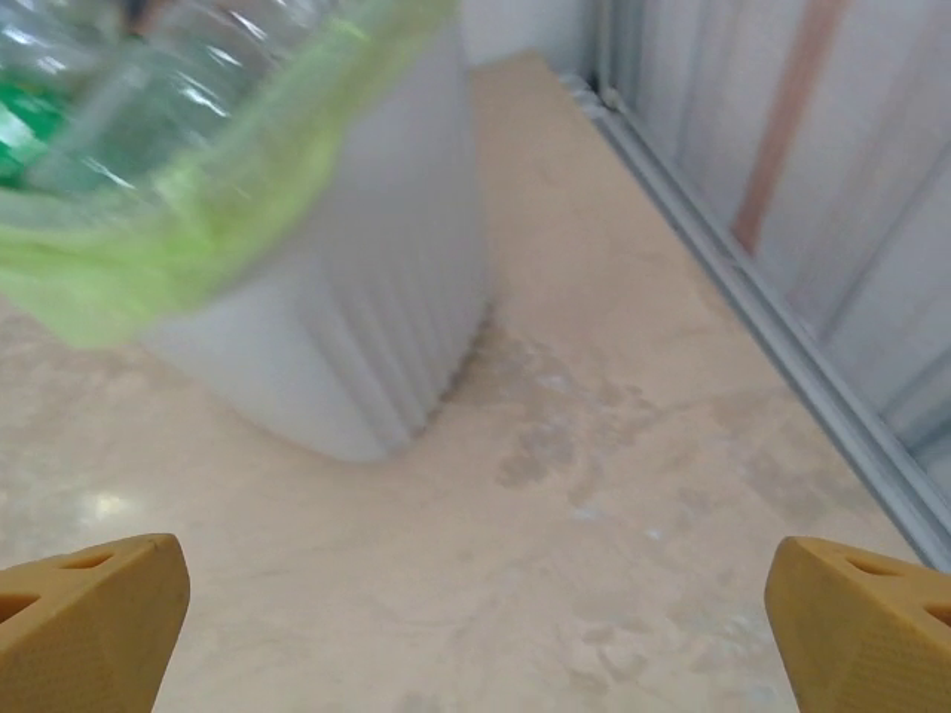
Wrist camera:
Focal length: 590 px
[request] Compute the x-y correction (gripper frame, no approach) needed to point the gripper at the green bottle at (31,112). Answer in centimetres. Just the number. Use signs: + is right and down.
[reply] [-18.0, -5.4]
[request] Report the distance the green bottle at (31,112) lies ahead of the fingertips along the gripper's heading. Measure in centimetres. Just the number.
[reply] 18.1
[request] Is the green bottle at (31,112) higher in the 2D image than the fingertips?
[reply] yes
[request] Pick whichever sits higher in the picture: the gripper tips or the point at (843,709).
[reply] the gripper tips
